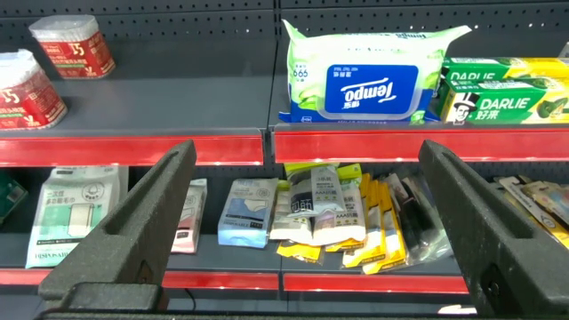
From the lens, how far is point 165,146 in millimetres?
368

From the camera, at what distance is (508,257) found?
75 mm

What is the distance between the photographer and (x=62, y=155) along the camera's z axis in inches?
15.40

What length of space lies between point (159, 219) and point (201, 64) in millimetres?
457

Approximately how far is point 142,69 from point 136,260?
496 millimetres

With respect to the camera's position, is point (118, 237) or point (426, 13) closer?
point (118, 237)

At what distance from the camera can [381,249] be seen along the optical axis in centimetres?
61.7

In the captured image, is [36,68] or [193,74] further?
[193,74]

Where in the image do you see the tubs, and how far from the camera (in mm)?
(71, 44), 441 mm

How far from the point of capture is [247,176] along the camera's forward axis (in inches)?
32.06

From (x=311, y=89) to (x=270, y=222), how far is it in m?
0.453

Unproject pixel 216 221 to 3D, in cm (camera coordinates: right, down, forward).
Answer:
(-16.6, 15.9, 73.9)

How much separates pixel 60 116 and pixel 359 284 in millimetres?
627

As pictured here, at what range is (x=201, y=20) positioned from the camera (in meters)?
0.555

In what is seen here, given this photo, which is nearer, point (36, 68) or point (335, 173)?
point (36, 68)

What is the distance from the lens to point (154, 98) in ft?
1.413

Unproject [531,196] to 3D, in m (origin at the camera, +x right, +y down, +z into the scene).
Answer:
(0.620, 0.098, 0.734)

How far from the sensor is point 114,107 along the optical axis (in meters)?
0.417
